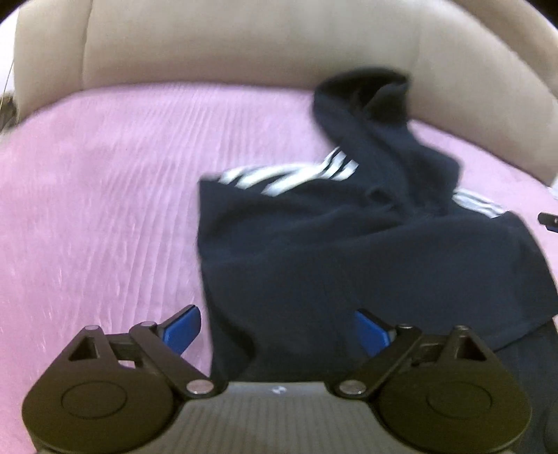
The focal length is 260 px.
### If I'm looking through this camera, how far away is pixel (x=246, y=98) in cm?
40.2

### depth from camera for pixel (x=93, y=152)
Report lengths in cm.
26.5

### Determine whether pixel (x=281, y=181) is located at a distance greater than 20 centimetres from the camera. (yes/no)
yes

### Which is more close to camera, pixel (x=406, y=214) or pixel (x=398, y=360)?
pixel (x=398, y=360)

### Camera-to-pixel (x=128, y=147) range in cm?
27.7

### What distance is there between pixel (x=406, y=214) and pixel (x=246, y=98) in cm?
32.8

